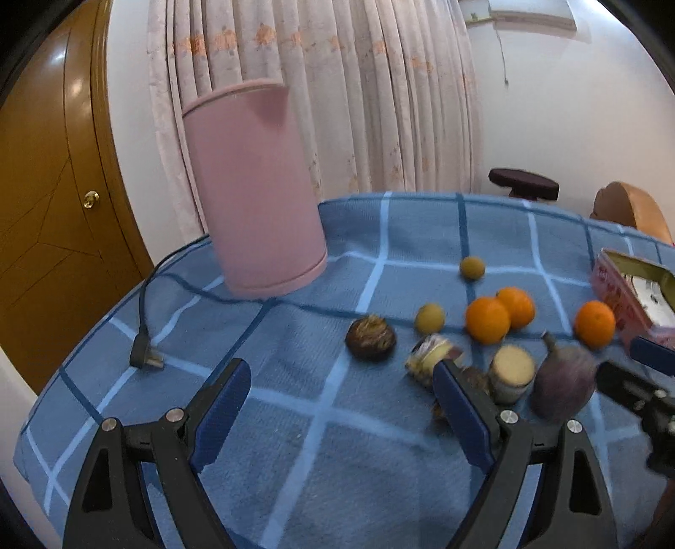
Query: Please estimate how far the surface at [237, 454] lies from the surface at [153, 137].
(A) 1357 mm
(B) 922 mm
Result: (B) 922 mm
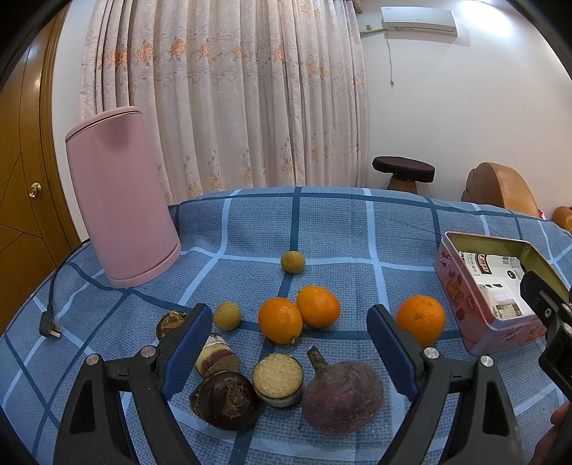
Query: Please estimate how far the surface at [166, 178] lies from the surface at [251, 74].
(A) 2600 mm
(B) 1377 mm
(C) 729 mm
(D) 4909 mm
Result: (C) 729 mm
